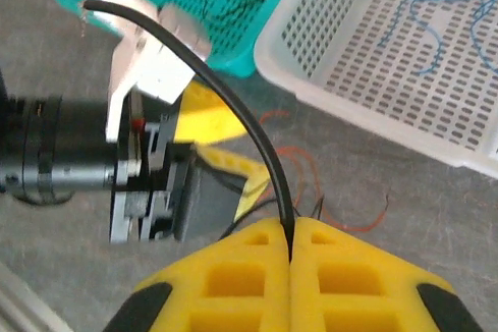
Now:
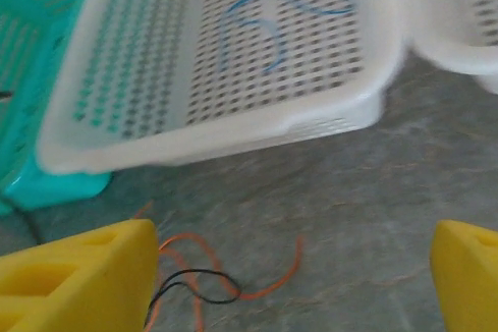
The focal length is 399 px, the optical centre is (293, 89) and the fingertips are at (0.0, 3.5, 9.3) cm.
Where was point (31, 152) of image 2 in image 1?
[248, 47]
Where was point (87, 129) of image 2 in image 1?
[284, 48]
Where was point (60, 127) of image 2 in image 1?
[273, 40]
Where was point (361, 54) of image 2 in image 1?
[493, 108]
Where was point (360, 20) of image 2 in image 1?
out of view
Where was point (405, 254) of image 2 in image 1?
[449, 253]
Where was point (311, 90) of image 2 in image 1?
[442, 109]
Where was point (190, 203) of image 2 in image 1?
[313, 129]
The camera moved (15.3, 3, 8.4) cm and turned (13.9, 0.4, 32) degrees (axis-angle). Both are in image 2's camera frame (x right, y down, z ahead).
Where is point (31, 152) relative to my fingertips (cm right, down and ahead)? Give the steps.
In image 1: (248, 47)
Lens distortion: small
With the camera's turn undone = (248, 47) rotated by (-13.9, -0.4, -32) degrees = (256, 171)
Disparity in x = 256 - 31 = 225 px
Pixels from centre = 256 - 293 = -37 px
Depth = (focal length * move right - pixels from centre * move ahead) / disparity = (399 * 15.3 - (-37) * 8.4) / 225 = (6104.7 - (-310.8)) / 225 = 6415.5 / 225 = 28.5 cm
Right of the camera: about -18.9 cm
Down from the camera: about 4.5 cm
From the fingertips = (right, down, depth) - fingertips = (-18.9, 4.5, 28.5) - (0.0, 3.5, 9.3) = (-18.9, 1.0, 19.2) cm
Would the fingertips close on that exact spot? no
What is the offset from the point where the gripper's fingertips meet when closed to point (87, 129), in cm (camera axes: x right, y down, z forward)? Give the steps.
In image 1: (284, 48)
Lens distortion: small
With the camera's turn undone = (284, 48) rotated by (-13.9, -0.4, -32) degrees = (287, 152)
Disparity in x = 287 - 87 = 200 px
Pixels from centre = 287 - 293 = -6 px
Depth = (focal length * move right - pixels from centre * move ahead) / disparity = (399 * 15.3 - (-6) * 8.4) / 200 = (6104.7 - (-50.4)) / 200 = 6155.1 / 200 = 30.8 cm
Right of the camera: about -16.1 cm
Down from the camera: about 3.1 cm
From the fingertips = (right, down, depth) - fingertips = (-16.1, 3.1, 30.8) - (0.0, 3.5, 9.3) = (-16.1, -0.4, 21.5) cm
Would the fingertips close on that exact spot? no
